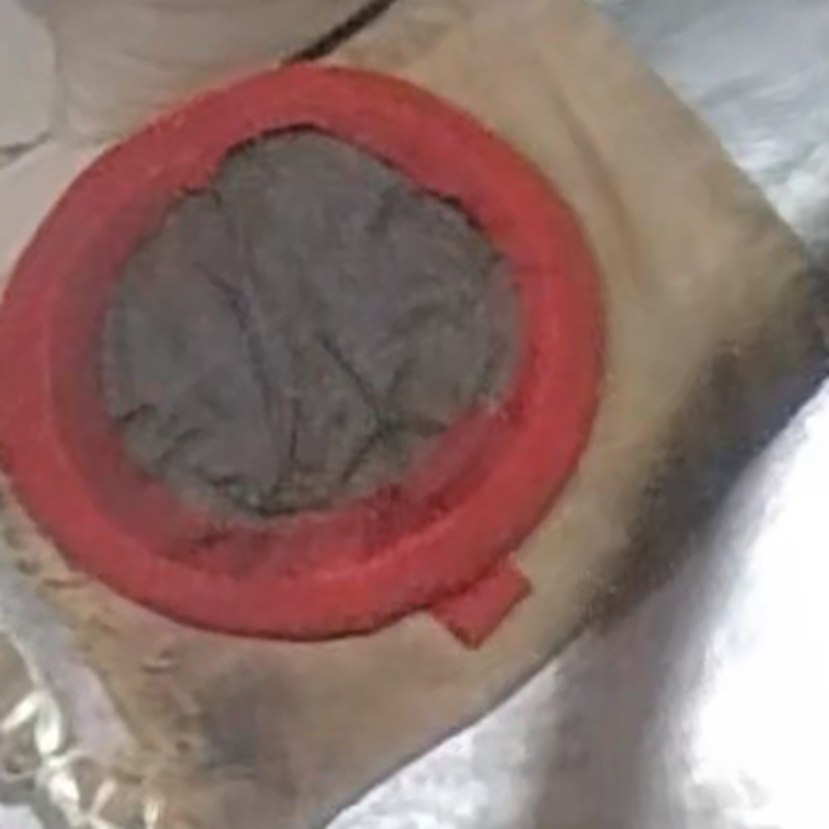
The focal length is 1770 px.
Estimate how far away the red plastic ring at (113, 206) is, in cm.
52.5
